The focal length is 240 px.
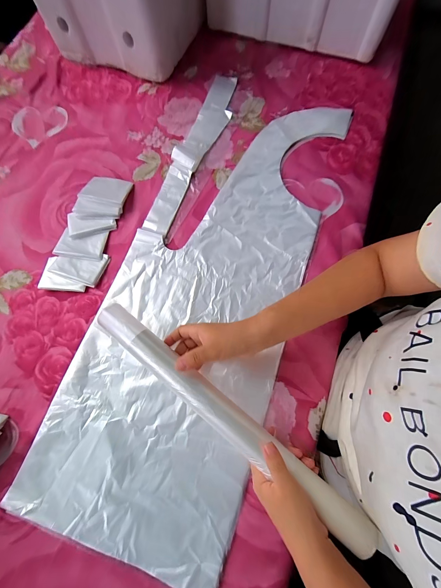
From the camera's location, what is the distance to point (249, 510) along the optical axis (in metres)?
0.299

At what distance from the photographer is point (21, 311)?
0.404m

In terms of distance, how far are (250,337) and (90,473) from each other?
300mm

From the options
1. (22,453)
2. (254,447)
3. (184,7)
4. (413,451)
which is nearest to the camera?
(413,451)

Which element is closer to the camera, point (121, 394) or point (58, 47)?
point (121, 394)

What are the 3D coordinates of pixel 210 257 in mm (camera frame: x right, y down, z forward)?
(-18, -60, 433)

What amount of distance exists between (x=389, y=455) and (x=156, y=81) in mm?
768

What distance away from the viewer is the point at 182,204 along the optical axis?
0.476 m

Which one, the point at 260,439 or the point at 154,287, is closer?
the point at 260,439

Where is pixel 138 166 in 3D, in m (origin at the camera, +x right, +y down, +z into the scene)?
(-0.167, -0.250, 0.506)

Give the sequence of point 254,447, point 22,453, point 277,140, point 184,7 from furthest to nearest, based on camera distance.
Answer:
point 184,7 → point 277,140 → point 22,453 → point 254,447

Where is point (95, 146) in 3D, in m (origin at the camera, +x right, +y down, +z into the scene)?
(-0.263, -0.302, 0.526)

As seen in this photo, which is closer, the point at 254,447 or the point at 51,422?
the point at 254,447

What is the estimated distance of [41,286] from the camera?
408mm

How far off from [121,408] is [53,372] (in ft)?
0.420

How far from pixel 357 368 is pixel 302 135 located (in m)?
0.463

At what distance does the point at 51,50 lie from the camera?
614 mm

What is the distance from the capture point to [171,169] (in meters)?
0.496

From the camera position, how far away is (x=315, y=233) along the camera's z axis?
44.1 centimetres

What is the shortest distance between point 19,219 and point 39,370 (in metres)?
0.299

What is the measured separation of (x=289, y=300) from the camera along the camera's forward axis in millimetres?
309

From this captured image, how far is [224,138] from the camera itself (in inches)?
20.67

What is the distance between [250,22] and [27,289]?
2.474ft
